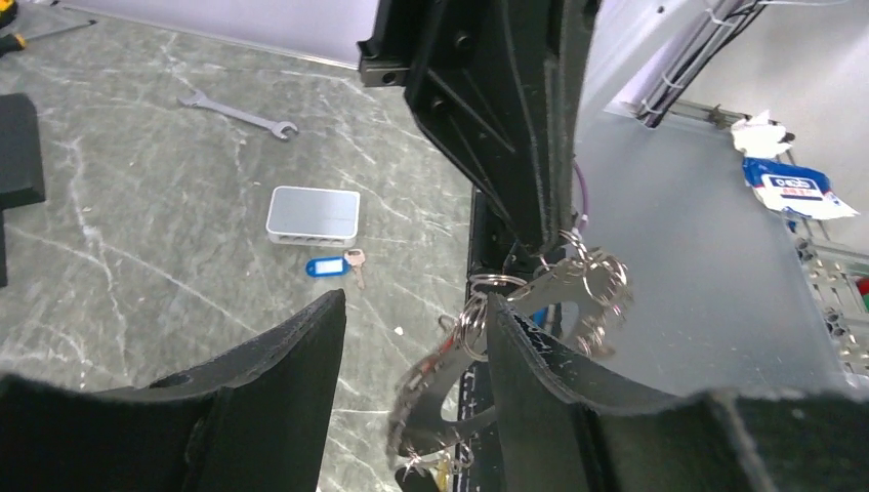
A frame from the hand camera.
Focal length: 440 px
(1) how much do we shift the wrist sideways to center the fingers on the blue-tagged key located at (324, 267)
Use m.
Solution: Left by 0.123 m
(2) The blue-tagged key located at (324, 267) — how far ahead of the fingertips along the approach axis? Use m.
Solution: About 0.226 m
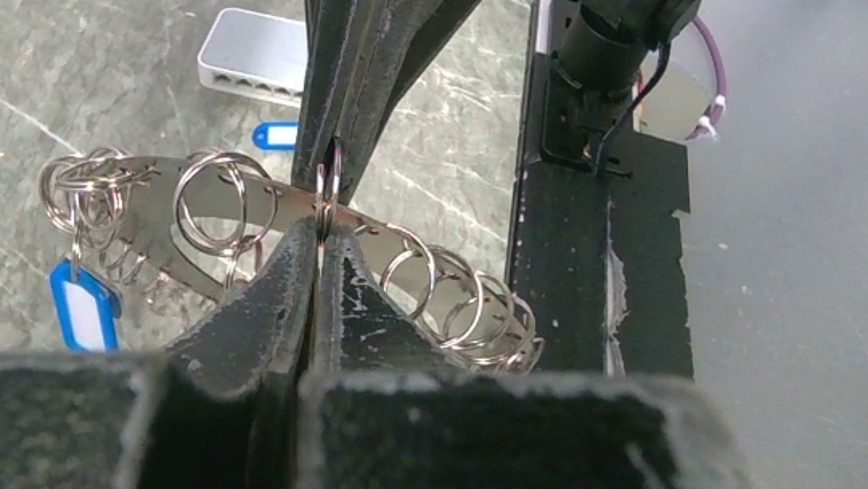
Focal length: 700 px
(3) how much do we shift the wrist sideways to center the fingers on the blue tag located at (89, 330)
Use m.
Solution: Left by 0.141 m
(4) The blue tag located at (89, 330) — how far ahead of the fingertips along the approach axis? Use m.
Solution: About 0.083 m
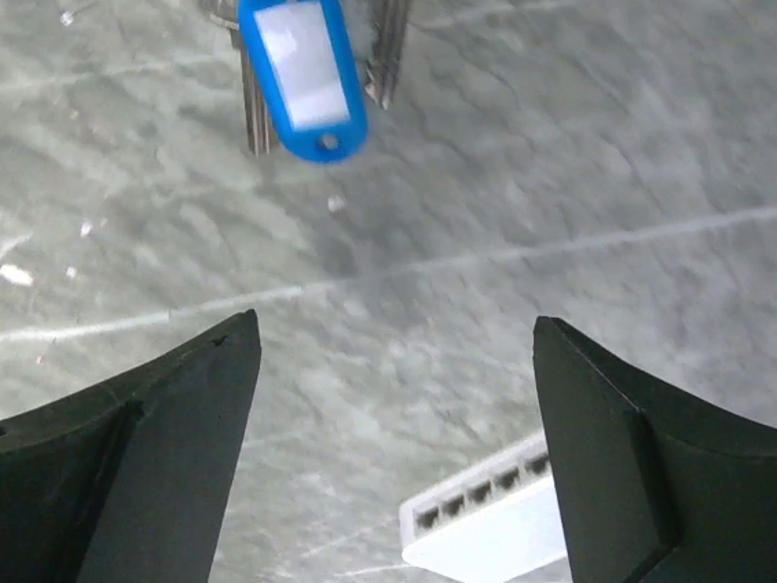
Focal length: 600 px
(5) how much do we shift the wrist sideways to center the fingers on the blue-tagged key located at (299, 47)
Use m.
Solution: Left by 0.021 m
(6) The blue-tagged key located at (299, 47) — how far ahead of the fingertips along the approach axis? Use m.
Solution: About 0.035 m
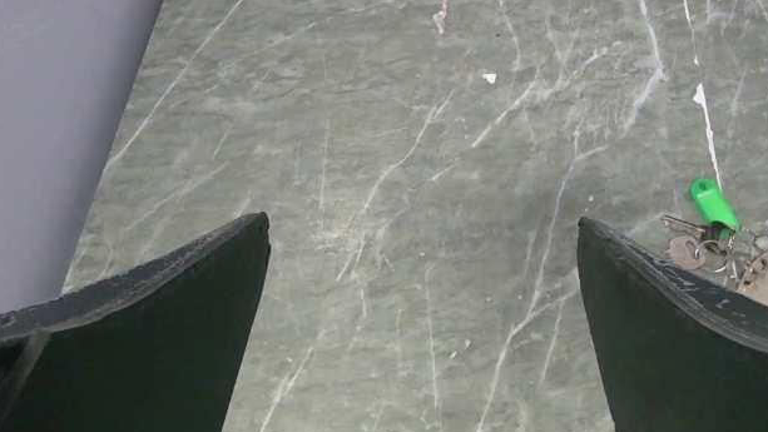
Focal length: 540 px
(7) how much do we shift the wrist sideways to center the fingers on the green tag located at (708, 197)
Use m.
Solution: Right by 0.205 m
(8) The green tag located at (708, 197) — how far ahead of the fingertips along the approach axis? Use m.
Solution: About 0.158 m
